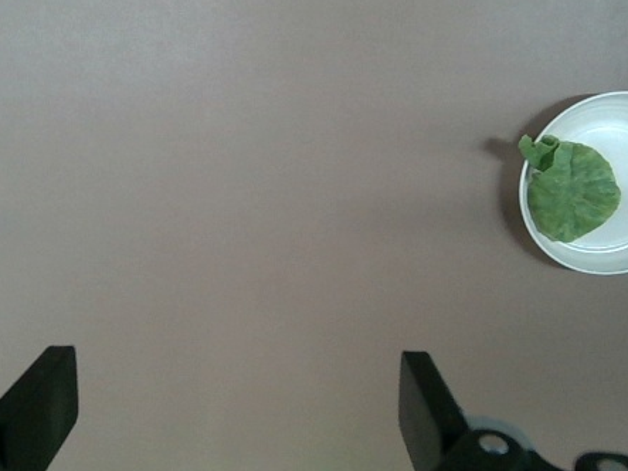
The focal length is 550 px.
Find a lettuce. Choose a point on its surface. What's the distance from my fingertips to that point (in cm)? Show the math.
Where the fingertips would meet: pixel (239, 378), depth ≈ 16.4 cm
Lettuce: pixel (570, 187), depth ≈ 57.5 cm
Ahead = object depth - fingertip depth = 57.5 - 16.4 = 41.1 cm
Right of the fingertips ≈ 32.3 cm
Down from the fingertips ≈ -4.4 cm
Distance = √(ahead² + right² + down²) = √(41.1² + 32.3² + (-4.4)²) = 52.5 cm
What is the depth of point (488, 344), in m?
0.640
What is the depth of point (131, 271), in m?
0.648
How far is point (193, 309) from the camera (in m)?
0.653
